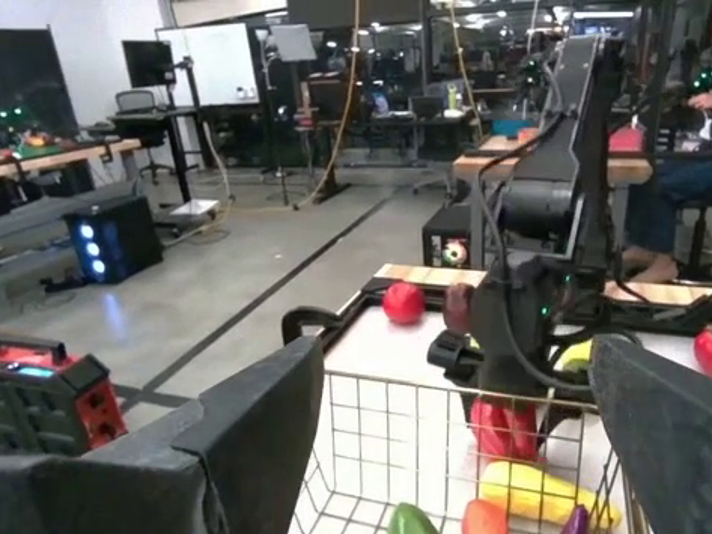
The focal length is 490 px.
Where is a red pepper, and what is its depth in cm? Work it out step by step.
Location: (505, 426)
Opposite edges: (474, 428), (537, 431)
Apparent size = sqrt((537 - 474)^2 + (431 - 428)^2) = 63 px
Physical size ≈ 6.3 cm
Depth = focal length * physical size / apparent size = 490 * 6.3 / 63 = 49.0 cm
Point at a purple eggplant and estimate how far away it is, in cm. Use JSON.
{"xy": [581, 512], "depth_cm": 38.4}
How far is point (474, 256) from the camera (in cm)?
220.2
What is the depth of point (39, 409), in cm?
154.8
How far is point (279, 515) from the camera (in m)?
0.081
